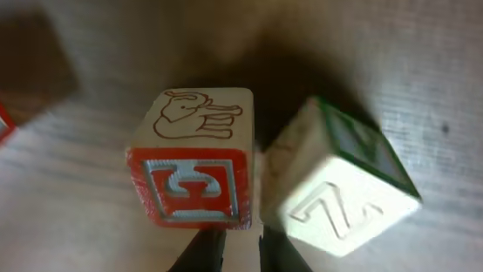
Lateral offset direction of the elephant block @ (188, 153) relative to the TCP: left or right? left
